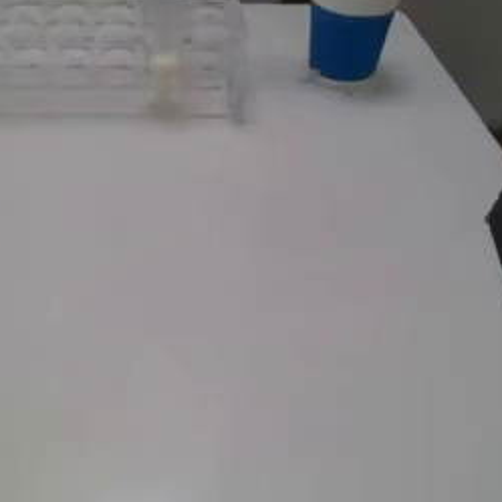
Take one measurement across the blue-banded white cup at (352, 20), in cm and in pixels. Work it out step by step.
Actual size ≈ 6.3 cm
Edge pixels: (312, 19), (390, 21)
Apparent size = √((390 − 312)² + (21 − 19)²) = 78 px
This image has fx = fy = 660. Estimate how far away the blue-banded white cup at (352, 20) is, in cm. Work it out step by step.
Depth = focal length × actual size / apparent size = 660 × 6.3 / 78 = 53.3 cm
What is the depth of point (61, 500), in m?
0.285
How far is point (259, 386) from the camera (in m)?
0.332
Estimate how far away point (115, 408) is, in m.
0.321
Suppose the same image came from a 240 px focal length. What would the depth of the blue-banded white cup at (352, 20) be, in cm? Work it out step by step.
Depth = focal length × actual size / apparent size = 240 × 6.3 / 78 = 19.4 cm
